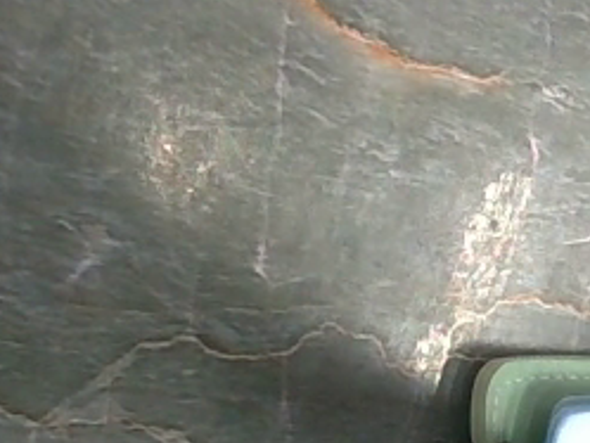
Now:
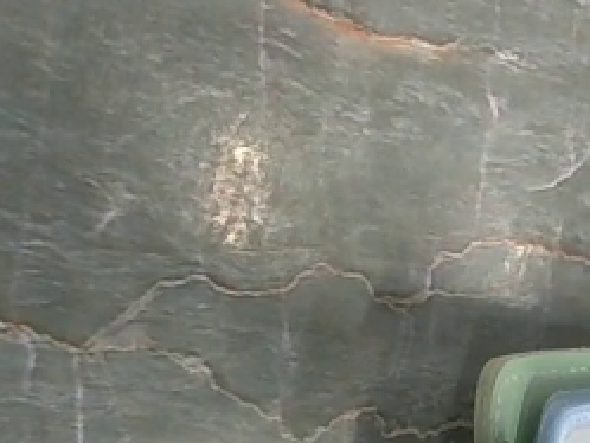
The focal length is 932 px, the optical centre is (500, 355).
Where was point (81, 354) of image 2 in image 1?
[40, 428]
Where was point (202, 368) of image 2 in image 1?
out of view
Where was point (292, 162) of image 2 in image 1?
[306, 206]
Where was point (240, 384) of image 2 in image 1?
out of view
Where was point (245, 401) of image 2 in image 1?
out of view
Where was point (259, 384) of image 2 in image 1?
out of view
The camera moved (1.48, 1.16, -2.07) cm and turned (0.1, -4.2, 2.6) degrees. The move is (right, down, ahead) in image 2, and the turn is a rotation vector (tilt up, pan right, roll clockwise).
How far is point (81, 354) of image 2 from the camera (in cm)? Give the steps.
Match in image 1: (40, 428)
Lens distortion: small
Corrected for the turn = (40, 428) rotated by (-0.1, 4.2, -2.6) degrees = (126, 446)
Shift in y = 446 - 354 = 92 px
Pixels from centre = 446 - 355 = 91 px
Depth = (focal length * move down - pixels from centre * move ahead) / shift = (932 * 1.16 - 91 * (-2.07)) / 92 = (1081.12 - (-188.37)) / 92 = 1269.49 / 92 = 13.8 cm
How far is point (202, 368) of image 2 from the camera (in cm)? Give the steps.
Match in image 1: out of view, so can't triangulate
Depth by eye ~ 14.6 cm
